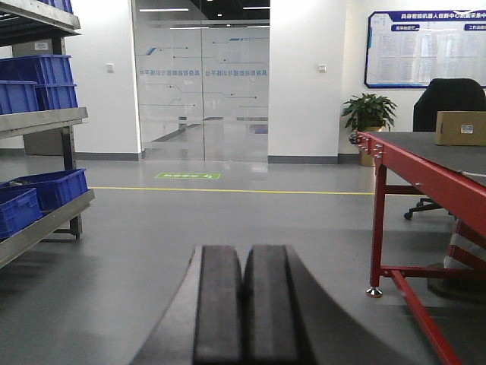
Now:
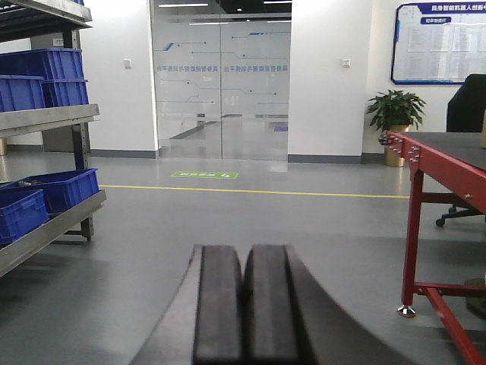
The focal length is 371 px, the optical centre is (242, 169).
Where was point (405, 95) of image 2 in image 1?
[378, 98]
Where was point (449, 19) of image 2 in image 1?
[417, 26]
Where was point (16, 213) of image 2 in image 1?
[12, 209]
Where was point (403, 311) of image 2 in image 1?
[371, 292]
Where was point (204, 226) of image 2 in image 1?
[189, 223]
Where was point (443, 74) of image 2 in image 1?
[413, 78]
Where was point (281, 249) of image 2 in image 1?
on the gripper
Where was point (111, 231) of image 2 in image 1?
[98, 229]
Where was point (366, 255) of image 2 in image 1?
[340, 246]
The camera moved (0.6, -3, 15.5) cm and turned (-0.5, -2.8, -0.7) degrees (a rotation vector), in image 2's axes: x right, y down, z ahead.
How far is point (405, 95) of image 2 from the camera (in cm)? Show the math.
Match in image 1: (378, 98)
Lens distortion: small
Corrected for the turn = (378, 98) rotated by (0.5, 2.8, 0.7) degrees = (400, 95)
Shift in x = 400 - 405 = -5 px, too small to triangulate
Depth ~ 456.5 cm
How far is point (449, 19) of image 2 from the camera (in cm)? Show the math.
Match in image 1: (417, 26)
Lens distortion: small
Corrected for the turn = (417, 26) rotated by (0.5, 2.8, 0.7) degrees = (442, 21)
Shift in x = 442 - 449 = -7 px, too small to triangulate
Depth ~ 450.9 cm
